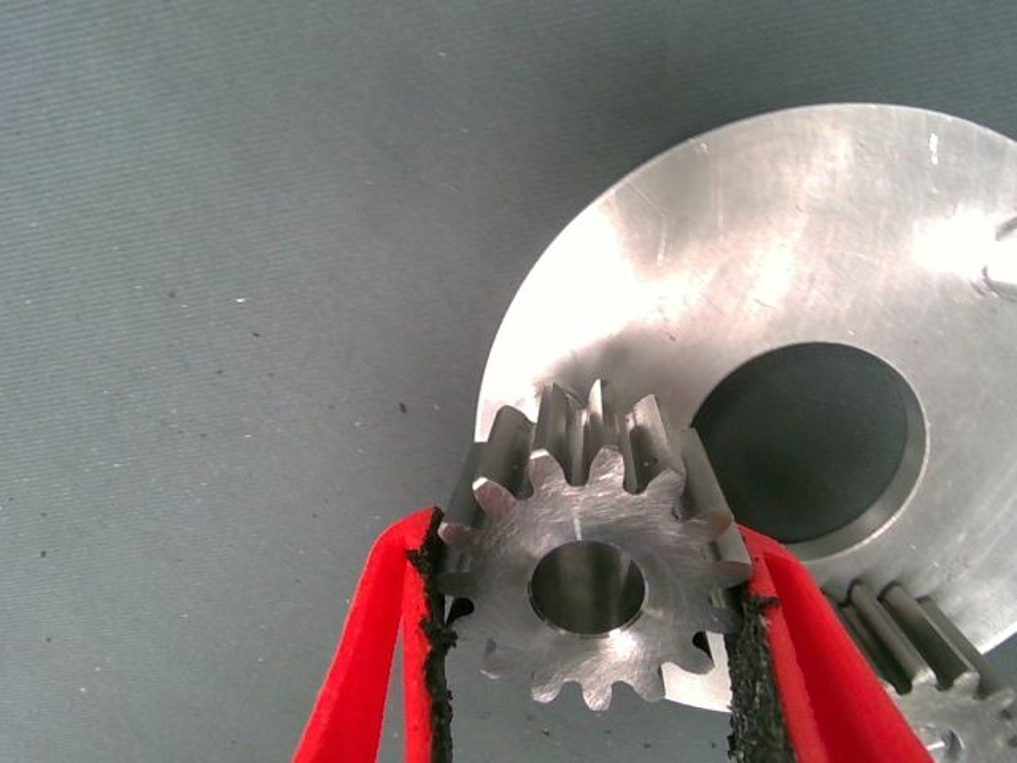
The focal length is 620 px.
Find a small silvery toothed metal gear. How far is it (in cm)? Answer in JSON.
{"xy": [598, 549], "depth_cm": 8.7}
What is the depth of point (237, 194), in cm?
12.2
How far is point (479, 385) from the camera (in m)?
0.13
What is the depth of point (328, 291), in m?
0.13
